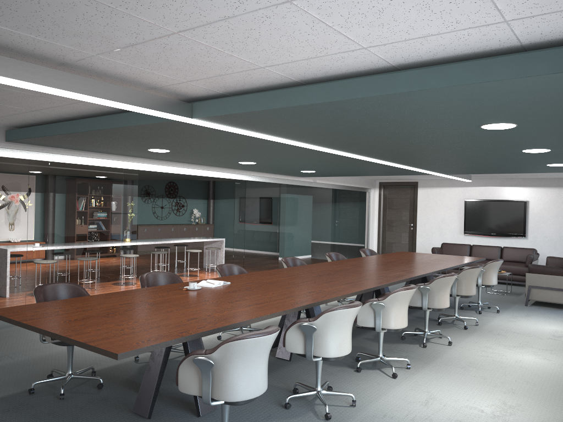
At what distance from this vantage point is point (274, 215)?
368 inches

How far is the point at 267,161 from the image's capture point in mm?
6631

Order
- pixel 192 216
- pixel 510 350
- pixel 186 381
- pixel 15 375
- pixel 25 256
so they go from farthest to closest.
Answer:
pixel 192 216 > pixel 25 256 > pixel 510 350 > pixel 15 375 > pixel 186 381

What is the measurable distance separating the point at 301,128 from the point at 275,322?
2.93 meters

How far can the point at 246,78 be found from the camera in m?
2.99

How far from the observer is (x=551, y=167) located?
638 cm

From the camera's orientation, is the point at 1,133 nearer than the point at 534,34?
No

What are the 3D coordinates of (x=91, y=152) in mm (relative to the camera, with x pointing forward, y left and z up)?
(6095, 2375, 732)

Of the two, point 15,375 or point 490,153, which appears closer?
point 15,375

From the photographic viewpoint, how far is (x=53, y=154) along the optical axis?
5775mm

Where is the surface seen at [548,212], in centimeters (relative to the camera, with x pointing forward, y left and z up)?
(1032, -566, -3)

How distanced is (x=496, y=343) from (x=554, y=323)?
1632 mm

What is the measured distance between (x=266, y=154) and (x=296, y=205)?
418 cm

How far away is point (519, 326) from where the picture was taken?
6099 mm

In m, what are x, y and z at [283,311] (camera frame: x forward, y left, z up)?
(3.30, -0.01, -0.68)

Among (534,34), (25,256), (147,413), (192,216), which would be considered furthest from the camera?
(192,216)

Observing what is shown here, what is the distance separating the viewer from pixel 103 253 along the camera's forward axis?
6366 millimetres

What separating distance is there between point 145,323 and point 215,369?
58 cm

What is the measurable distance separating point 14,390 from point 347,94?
3.19 meters

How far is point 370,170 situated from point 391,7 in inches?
232

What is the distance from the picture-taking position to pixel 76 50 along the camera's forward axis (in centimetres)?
253

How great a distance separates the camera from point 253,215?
884 centimetres

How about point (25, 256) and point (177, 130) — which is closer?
point (177, 130)
